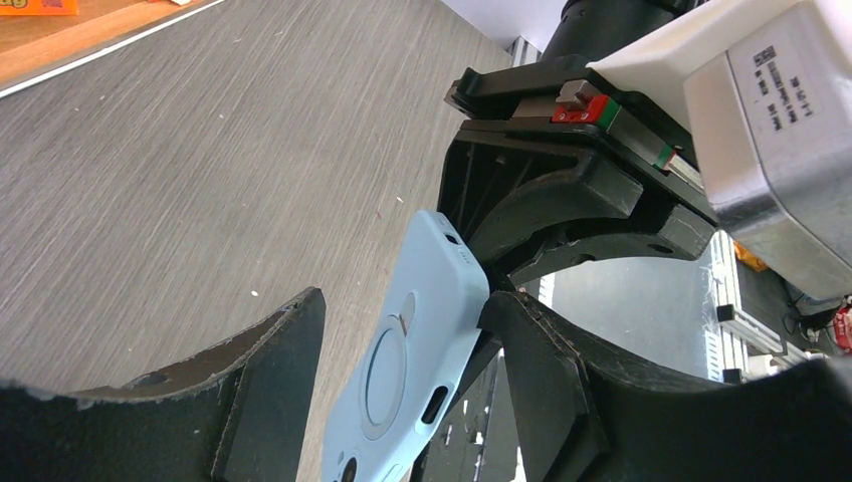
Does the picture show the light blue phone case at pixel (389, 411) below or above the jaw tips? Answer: The light blue phone case at pixel (389, 411) appears below the jaw tips in the picture.
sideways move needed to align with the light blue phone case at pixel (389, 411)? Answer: The arm's lateral step to align the jaws with the light blue phone case at pixel (389, 411) is 1.2 cm to the left.
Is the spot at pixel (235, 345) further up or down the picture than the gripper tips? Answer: The spot at pixel (235, 345) is further down in the picture.
